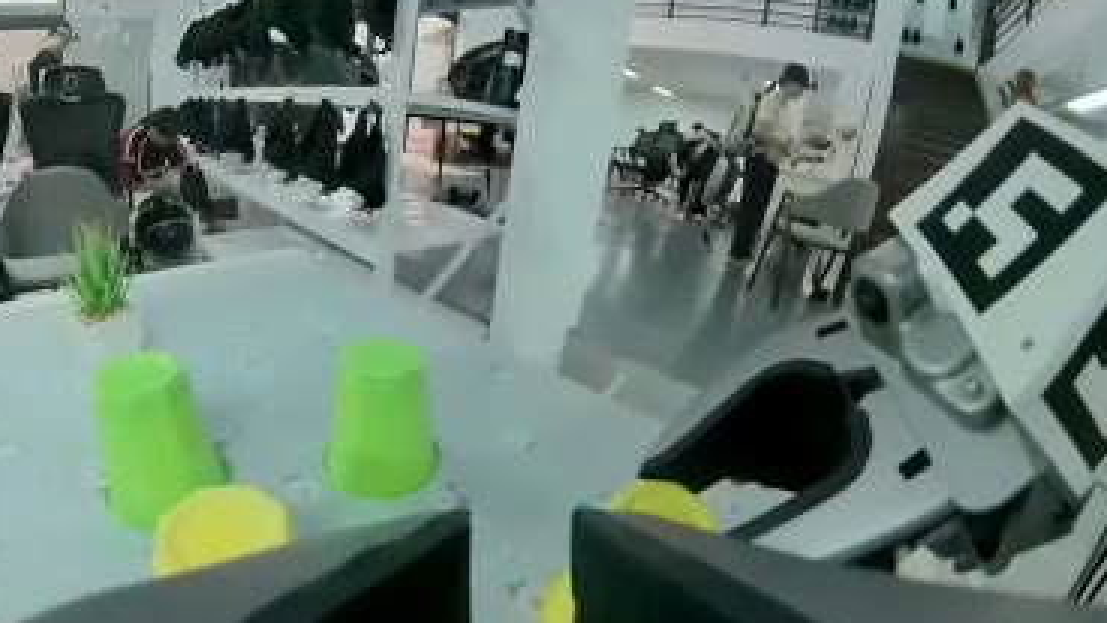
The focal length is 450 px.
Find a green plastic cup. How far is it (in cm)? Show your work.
Location: (383, 455)
Opposite edges: (335, 419), (428, 419)
Span in the image = 428 − 335 = 93 px
Physical span ≈ 5.3 cm
Distance from the camera = focal length × physical span / span in the image = 450 × 5.3 / 93 = 25.6 cm
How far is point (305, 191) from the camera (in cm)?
155.6
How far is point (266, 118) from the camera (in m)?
1.694
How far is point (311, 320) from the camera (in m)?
0.438
